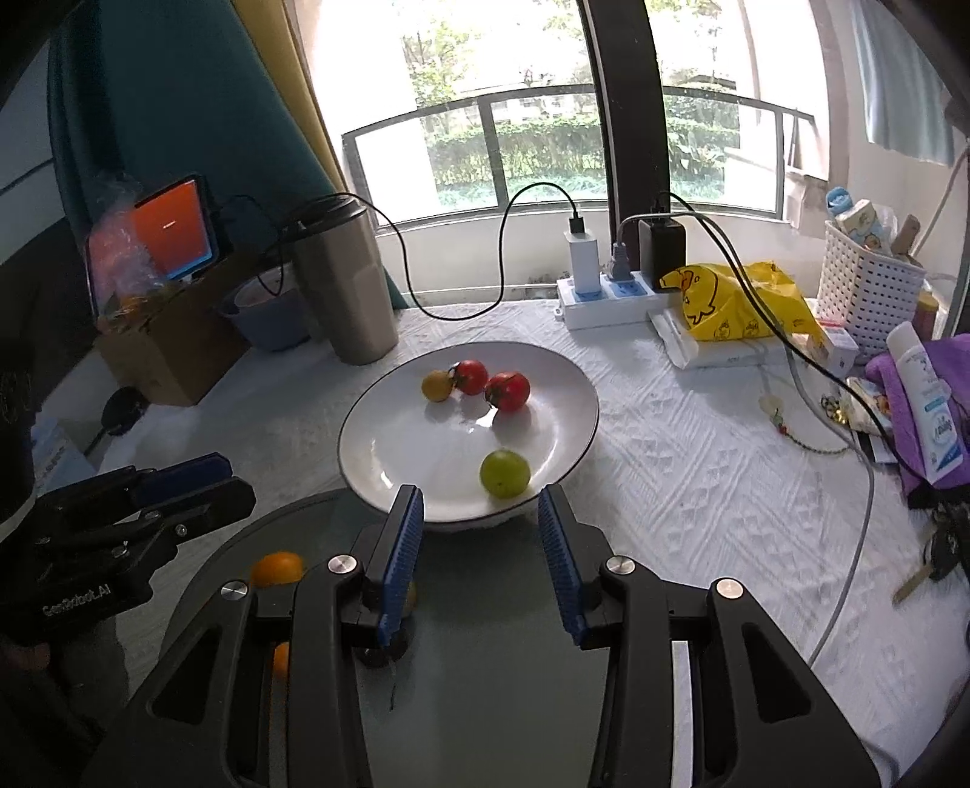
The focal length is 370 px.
**Determine the vector, in metres, from the camera's origin to the power strip, with components along x right, y forward, z up.**
(0.125, 0.342, 0.097)

